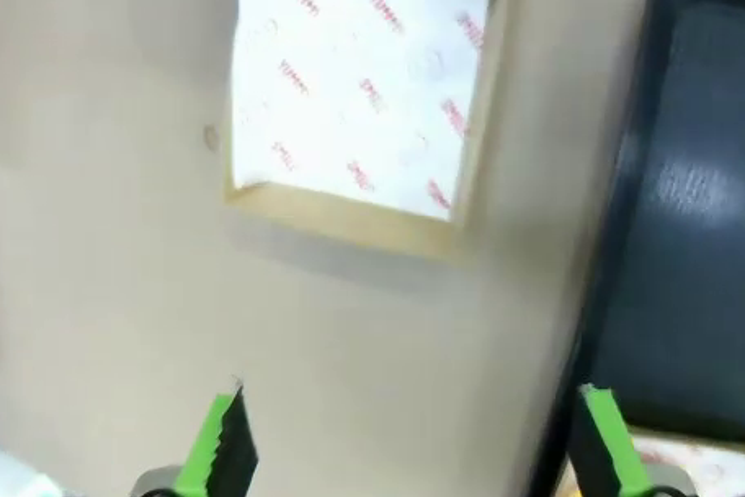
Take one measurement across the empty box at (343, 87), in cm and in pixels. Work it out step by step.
True span ≈ 13.7 cm
Opposite edges: (230, 69), (495, 113)
Span in the image = √((495 − 230)² + (113 − 69)²) = 269 px
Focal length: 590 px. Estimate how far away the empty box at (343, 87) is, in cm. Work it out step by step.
Depth = focal length × true span / span in the image = 590 × 13.7 / 269 = 30.0 cm
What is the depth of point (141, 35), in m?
0.327
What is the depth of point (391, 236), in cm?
30.1
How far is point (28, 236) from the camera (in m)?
0.394
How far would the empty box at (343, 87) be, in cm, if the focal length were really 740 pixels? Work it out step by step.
Depth = focal length × true span / span in the image = 740 × 13.7 / 269 = 37.7 cm
